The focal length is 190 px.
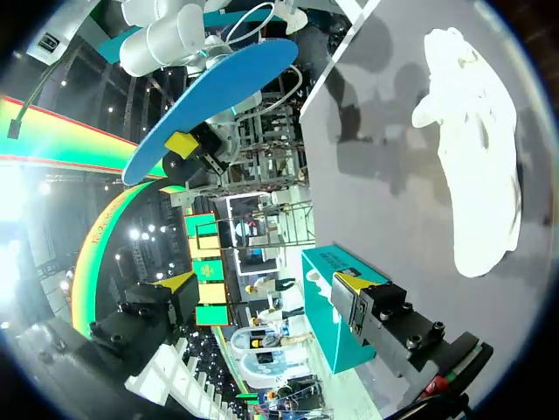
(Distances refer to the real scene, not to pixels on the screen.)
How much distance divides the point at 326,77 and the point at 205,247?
293.3cm

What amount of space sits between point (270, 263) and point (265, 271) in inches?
12.98

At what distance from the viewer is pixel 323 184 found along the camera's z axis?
0.737 metres

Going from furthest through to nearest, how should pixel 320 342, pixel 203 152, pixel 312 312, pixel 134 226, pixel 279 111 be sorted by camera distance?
pixel 134 226, pixel 279 111, pixel 312 312, pixel 320 342, pixel 203 152

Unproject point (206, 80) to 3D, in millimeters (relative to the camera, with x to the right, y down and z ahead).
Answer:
(-58, -111, 124)

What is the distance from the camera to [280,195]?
4290 mm

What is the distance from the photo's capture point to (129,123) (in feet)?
11.326

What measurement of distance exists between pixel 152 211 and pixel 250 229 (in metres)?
3.137

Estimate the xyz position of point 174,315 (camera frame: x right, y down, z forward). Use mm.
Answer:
(-48, 51, 69)

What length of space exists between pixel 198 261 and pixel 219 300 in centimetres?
172.9

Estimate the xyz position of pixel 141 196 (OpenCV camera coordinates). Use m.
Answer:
(-3.632, -0.361, 4.160)

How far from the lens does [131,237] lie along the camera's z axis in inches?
149.90

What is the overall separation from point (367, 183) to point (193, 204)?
602.8 centimetres

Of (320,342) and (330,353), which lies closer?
(330,353)

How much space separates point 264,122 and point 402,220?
8.121 ft

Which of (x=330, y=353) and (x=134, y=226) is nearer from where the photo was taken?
(x=330, y=353)

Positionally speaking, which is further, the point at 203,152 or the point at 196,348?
the point at 196,348

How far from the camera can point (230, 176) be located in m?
2.455

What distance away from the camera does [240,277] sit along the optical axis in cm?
640.1

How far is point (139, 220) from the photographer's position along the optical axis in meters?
4.167

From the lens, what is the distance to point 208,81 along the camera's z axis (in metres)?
0.126

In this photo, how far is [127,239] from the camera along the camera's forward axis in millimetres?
3620

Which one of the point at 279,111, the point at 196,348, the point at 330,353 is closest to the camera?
the point at 330,353
